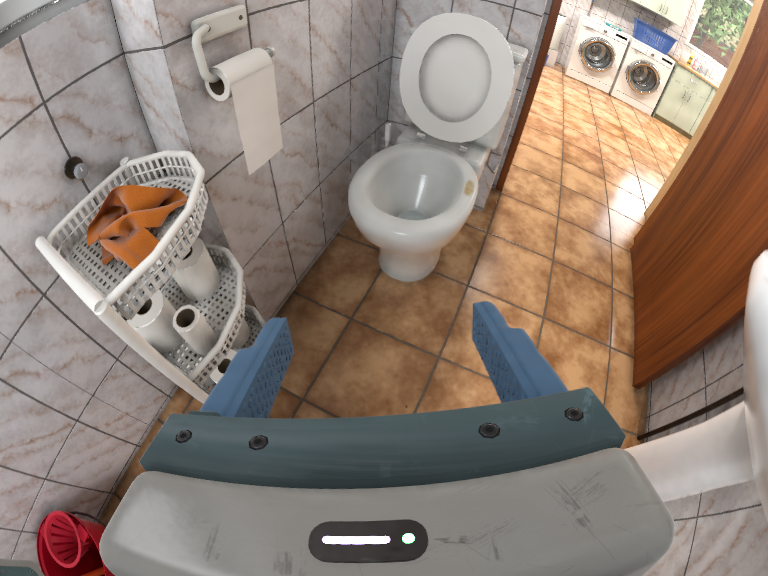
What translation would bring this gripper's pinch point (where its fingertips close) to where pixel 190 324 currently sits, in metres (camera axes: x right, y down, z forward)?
(-0.360, 0.049, 0.401)

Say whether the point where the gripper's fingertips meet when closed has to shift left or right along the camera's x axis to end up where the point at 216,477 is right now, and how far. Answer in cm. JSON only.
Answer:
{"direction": "left", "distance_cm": 3.3}

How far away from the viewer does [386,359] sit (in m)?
1.086

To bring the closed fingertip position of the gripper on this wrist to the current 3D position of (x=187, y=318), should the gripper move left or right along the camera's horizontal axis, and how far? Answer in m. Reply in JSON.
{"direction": "left", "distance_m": 0.392}

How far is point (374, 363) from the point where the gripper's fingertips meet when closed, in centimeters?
94.0

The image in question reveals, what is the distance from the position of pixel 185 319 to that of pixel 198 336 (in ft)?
0.164

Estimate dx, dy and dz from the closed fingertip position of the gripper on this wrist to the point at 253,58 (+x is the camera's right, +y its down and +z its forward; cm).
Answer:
(-23.0, -42.7, 31.6)

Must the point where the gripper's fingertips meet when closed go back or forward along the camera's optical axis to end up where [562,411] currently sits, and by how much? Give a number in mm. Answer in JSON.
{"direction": "back", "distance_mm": 96}

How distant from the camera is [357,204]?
897mm

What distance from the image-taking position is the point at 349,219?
4.724 feet

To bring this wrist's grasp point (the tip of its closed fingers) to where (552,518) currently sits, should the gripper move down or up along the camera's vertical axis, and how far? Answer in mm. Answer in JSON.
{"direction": "down", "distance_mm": 18}

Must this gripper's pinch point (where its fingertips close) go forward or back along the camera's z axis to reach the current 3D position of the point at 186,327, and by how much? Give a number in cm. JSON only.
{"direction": "forward", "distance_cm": 39.7}

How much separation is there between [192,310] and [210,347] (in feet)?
0.317

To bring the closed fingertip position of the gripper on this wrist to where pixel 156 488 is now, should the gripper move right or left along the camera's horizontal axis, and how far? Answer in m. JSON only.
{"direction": "left", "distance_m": 0.045}

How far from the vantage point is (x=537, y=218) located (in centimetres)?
153.5

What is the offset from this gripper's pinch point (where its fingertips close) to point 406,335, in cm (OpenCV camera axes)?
(7.7, 14.1, 97.7)

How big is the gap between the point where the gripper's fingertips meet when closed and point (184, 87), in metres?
0.584

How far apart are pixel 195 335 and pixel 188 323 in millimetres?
53

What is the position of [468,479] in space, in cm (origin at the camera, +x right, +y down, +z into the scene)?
(1.6, 3.7, 5.7)

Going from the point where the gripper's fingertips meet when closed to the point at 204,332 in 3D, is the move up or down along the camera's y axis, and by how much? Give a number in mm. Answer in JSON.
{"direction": "down", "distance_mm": 67}
